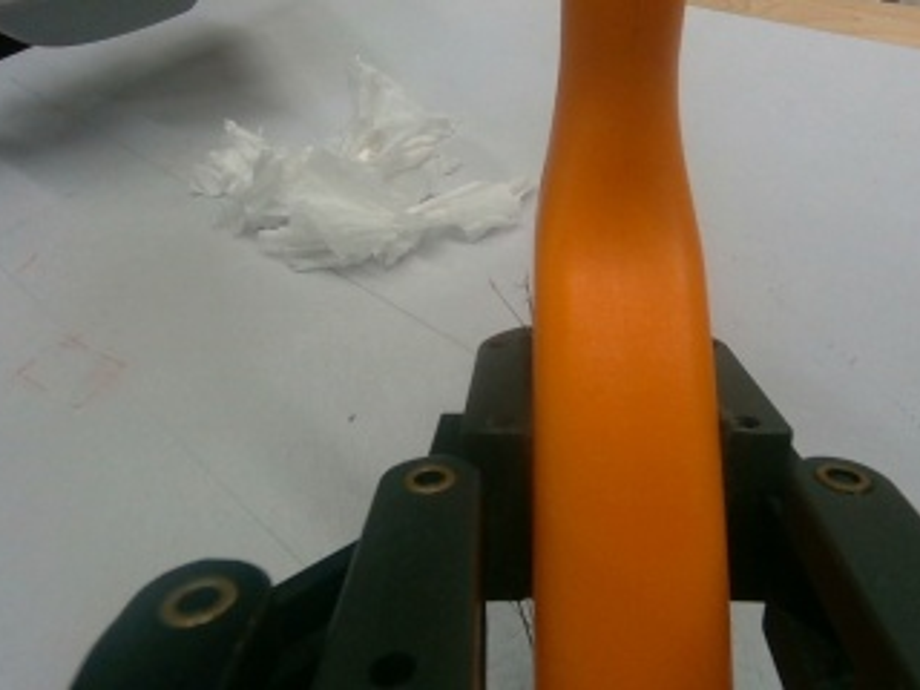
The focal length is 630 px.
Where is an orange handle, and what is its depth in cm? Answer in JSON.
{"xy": [631, 501], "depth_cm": 7.2}
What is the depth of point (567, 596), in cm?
7.0
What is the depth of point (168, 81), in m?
0.418
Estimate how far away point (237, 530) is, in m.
0.197
